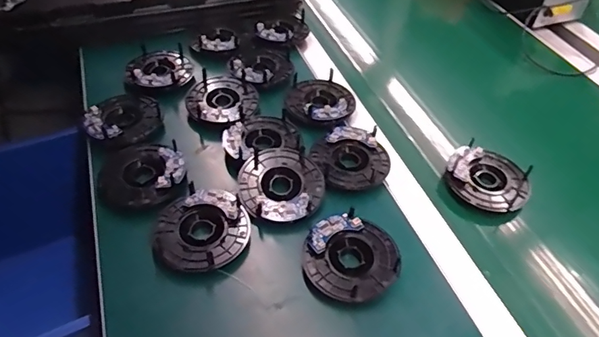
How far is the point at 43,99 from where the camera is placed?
1.581 metres

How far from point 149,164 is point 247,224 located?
0.513 ft

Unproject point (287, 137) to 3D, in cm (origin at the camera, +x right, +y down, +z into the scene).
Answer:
(-1.6, -4.1, 61.4)

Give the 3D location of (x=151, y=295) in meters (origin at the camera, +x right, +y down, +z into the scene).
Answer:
(-0.160, 0.137, 0.493)

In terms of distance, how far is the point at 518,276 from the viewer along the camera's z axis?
1.800 feet

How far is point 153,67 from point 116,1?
0.155 meters

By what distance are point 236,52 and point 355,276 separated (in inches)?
17.16

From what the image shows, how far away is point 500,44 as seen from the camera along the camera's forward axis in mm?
1005

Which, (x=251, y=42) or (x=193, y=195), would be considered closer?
(x=193, y=195)

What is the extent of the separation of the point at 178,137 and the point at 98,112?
0.403 ft

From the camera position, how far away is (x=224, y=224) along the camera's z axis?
50.9 cm

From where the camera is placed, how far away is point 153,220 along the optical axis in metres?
0.521

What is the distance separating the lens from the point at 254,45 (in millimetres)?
762

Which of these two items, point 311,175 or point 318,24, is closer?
point 311,175

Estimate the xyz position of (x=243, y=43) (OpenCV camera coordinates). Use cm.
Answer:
(-9.3, -20.8, 75.9)

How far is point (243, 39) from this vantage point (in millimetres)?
766

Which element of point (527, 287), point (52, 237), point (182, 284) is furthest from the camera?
point (52, 237)

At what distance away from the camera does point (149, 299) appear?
492 mm

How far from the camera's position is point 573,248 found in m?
1.099

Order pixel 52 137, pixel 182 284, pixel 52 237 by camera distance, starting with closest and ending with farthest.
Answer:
1. pixel 182 284
2. pixel 52 137
3. pixel 52 237

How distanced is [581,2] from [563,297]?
1.960ft

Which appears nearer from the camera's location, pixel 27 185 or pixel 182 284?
pixel 182 284

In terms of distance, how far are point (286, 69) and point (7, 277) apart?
71.7 centimetres
